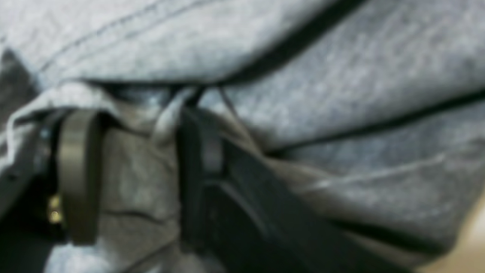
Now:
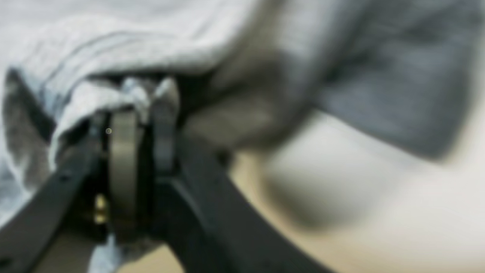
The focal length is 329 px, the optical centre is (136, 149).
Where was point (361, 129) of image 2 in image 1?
out of view
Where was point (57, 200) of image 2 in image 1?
on the gripper
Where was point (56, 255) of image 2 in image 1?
on the gripper
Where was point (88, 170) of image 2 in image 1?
on the gripper
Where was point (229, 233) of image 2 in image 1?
on the gripper
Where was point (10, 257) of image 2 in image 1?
on the gripper
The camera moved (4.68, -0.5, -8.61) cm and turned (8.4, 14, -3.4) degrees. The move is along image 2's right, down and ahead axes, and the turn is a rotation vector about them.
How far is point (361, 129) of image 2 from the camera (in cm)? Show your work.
In image 1: out of view, so can't triangulate
Estimated depth: about 16.2 cm
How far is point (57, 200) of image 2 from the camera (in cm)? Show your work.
In image 1: it moves with the camera, so can't triangulate
Estimated depth: about 7.6 cm
